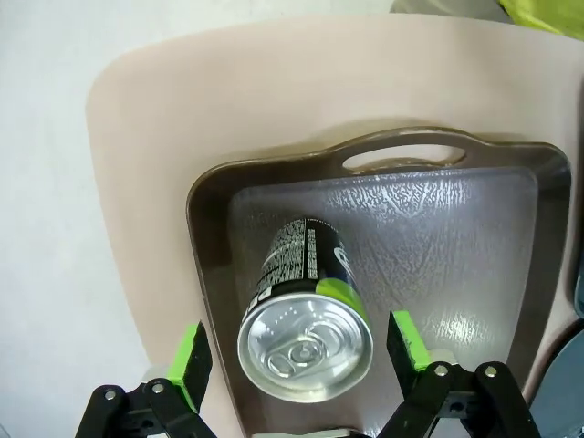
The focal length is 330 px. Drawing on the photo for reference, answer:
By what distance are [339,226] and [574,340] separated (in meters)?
0.323

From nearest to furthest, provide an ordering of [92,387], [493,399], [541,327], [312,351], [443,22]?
[493,399], [312,351], [443,22], [541,327], [92,387]

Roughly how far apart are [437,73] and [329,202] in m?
0.119

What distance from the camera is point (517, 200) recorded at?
220mm

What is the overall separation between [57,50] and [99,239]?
6.35 inches

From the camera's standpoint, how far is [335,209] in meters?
0.222

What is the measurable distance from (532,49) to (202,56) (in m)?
0.251

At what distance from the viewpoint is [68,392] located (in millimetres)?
296

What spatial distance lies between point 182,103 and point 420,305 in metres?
0.232

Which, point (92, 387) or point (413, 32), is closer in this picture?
point (413, 32)

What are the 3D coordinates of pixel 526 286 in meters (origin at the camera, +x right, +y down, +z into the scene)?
(0.205, 0.045, 0.244)

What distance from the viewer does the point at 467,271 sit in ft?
0.782

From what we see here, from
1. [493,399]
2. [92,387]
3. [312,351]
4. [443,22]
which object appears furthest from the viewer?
[92,387]

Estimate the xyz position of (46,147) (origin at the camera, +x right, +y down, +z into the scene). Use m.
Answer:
(-0.205, -0.072, 0.206)

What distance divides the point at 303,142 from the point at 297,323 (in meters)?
0.132

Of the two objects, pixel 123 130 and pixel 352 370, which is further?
pixel 123 130

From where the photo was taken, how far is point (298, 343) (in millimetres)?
119

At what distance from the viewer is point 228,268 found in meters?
0.232

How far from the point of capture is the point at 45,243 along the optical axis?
23.3 centimetres

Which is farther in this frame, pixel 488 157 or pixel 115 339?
pixel 115 339

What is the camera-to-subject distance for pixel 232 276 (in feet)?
0.772

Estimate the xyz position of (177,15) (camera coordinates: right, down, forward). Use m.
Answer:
(-0.083, -0.151, 0.180)

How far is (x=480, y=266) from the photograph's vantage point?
0.238m
